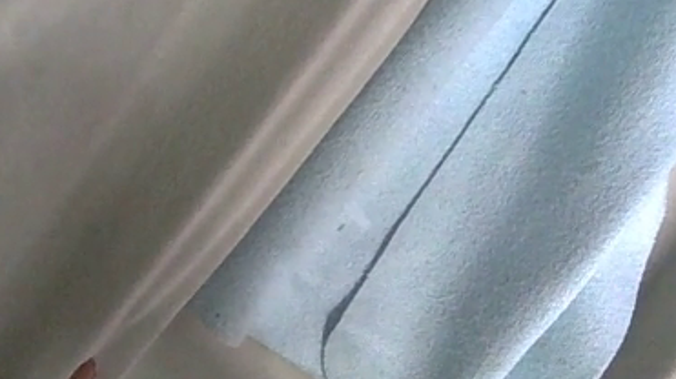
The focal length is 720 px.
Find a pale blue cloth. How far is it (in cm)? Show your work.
Position in the image: (447, 265)
Opposite edges: (432, 1), (666, 181)
Apparent size = √((666 - 432)² + (181 - 1)²) = 295 px
Actual size ≈ 3.8 cm
Distance from the camera = focal length × actual size / apparent size = 720 × 3.8 / 295 = 9.3 cm
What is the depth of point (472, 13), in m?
0.087
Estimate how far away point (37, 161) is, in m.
0.080
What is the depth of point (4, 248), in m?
0.081
